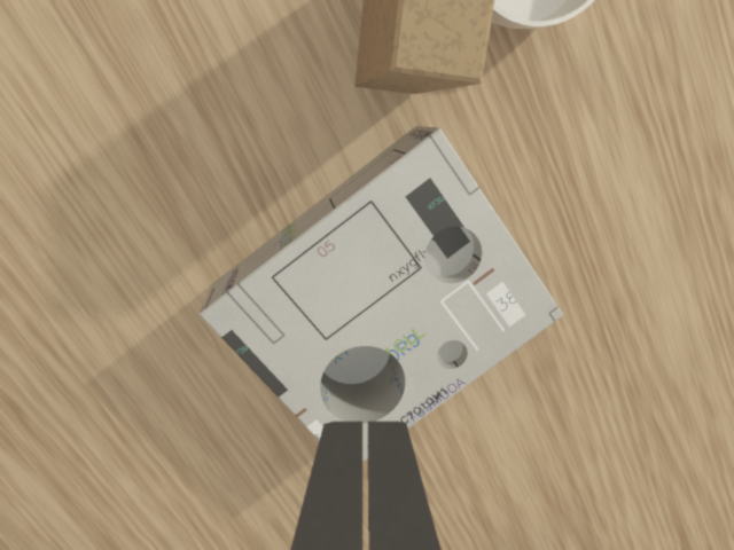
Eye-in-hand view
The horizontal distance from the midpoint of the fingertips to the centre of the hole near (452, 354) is 3.5 cm.
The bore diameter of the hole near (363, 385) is 2.4 cm.
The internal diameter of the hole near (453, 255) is 1.6 cm.
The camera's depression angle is 72 degrees.
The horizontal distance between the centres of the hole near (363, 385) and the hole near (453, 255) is 4.4 cm.
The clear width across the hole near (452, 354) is 0.9 cm.
